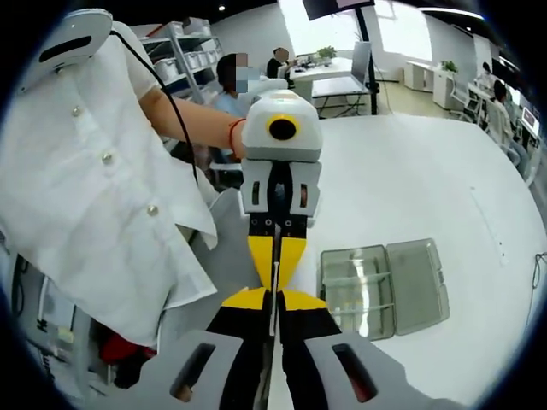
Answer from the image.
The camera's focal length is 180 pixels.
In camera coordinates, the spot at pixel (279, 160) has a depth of 7.0 in.
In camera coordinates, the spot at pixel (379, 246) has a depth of 10.5 in.
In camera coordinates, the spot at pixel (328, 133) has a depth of 24.2 in.
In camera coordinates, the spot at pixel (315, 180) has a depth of 6.8 in.
